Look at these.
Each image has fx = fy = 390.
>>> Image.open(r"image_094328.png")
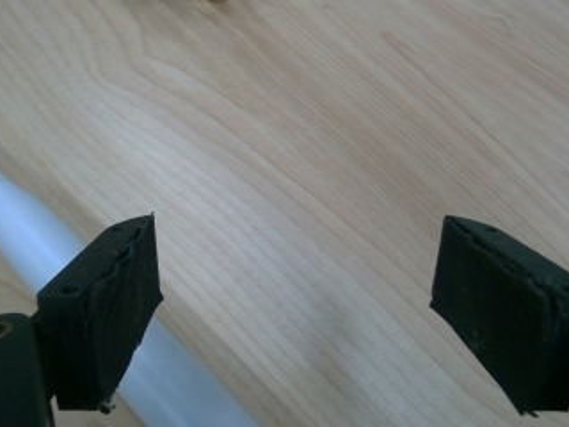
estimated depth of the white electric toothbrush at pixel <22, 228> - 13.9 centimetres.
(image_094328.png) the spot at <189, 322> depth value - 15.2 centimetres.
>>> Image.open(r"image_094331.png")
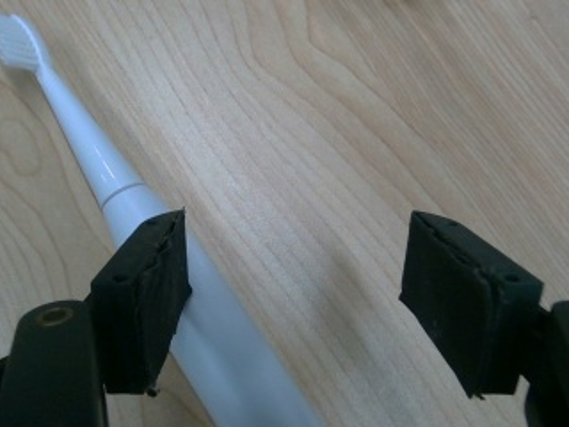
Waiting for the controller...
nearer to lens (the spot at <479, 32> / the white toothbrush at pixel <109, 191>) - The white toothbrush at pixel <109, 191>.
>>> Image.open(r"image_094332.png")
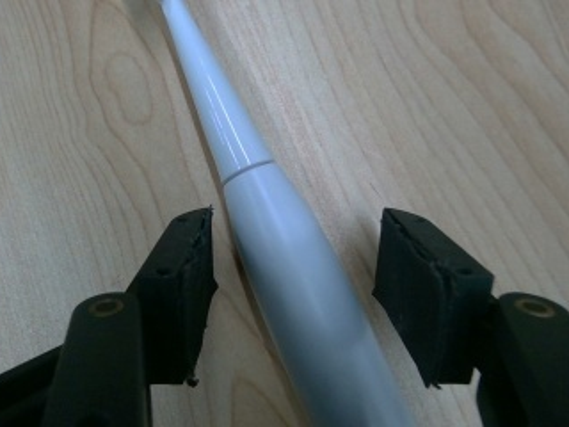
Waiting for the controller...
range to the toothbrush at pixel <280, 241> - 10.0 centimetres.
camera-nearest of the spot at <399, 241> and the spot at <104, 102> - The spot at <399, 241>.
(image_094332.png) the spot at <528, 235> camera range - 12.4 centimetres.
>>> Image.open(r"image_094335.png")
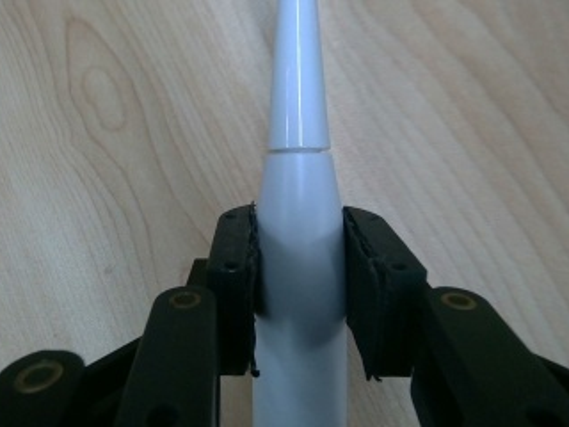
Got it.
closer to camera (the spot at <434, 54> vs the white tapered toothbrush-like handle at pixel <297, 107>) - The white tapered toothbrush-like handle at pixel <297, 107>.
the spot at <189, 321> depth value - 6.4 centimetres.
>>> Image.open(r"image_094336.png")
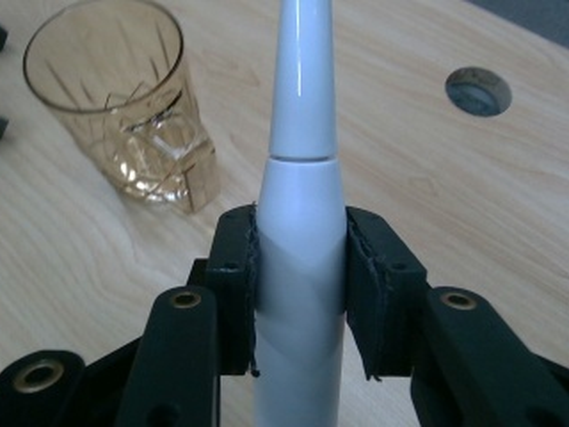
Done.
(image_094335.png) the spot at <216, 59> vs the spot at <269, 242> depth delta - 4.6 centimetres.
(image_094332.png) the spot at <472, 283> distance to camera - 6.8 centimetres.
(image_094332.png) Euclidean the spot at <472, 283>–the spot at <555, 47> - 10.8 centimetres.
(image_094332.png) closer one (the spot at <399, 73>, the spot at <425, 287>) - The spot at <425, 287>.
